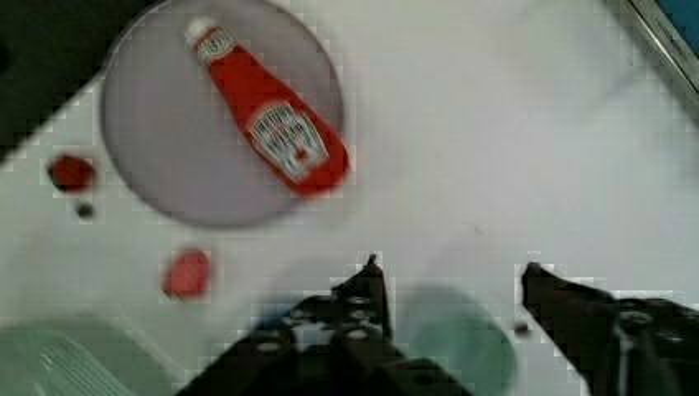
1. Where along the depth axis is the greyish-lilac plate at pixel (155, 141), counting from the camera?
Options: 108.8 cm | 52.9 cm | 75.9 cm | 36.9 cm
52.9 cm
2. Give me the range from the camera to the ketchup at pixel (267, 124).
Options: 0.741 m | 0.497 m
0.497 m
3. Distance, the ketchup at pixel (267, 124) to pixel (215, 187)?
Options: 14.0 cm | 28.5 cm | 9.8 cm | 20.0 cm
9.8 cm
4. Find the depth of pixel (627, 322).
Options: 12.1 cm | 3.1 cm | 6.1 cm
12.1 cm
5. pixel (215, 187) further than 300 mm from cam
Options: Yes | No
Yes
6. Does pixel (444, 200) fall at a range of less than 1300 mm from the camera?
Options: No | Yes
Yes
